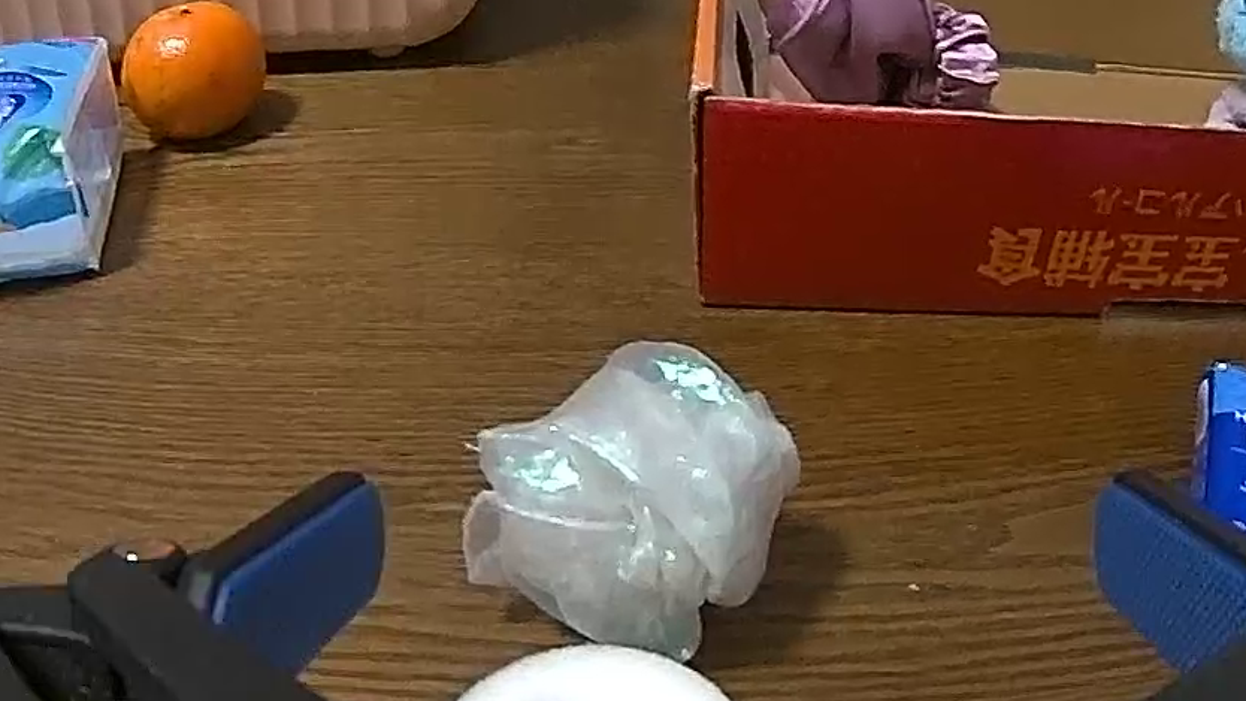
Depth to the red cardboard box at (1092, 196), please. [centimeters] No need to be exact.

33 centimeters

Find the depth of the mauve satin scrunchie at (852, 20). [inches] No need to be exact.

14 inches

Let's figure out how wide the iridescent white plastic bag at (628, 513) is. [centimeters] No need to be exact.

6 centimeters

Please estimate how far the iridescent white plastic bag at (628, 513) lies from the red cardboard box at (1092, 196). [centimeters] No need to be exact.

19 centimeters

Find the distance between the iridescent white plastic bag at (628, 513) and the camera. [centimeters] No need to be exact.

21 centimeters

